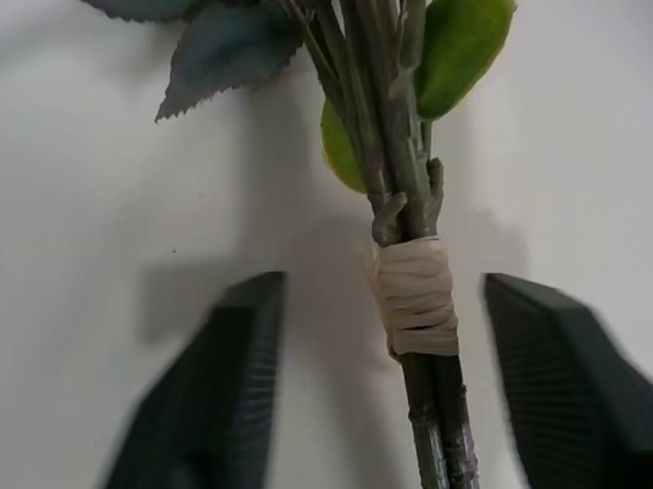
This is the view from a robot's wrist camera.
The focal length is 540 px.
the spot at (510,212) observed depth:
12cm
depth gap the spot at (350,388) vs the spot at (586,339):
4cm
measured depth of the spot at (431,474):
9cm
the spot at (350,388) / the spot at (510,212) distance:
6cm
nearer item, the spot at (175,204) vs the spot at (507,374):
the spot at (507,374)
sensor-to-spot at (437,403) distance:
9cm
